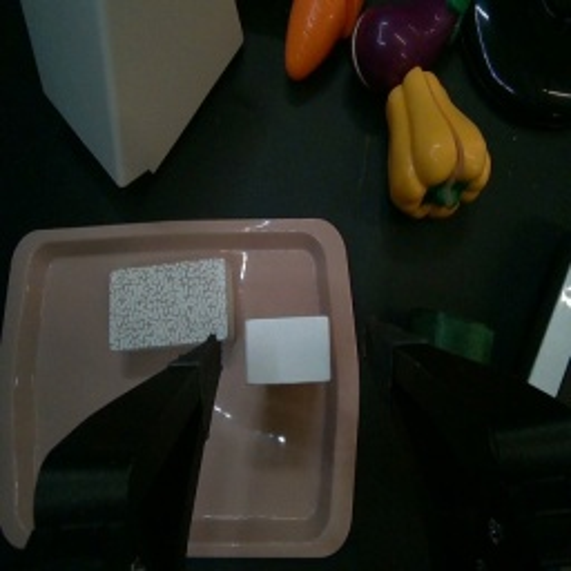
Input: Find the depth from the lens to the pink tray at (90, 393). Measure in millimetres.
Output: About 200 millimetres from the camera.
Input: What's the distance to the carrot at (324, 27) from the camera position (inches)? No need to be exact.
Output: About 7 inches.
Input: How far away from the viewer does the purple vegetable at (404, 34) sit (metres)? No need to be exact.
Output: I'd say 0.18 metres.
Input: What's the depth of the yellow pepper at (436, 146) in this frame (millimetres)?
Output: About 160 millimetres from the camera.
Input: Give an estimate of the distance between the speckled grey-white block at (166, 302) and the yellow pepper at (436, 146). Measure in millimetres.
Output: Around 143 millimetres.
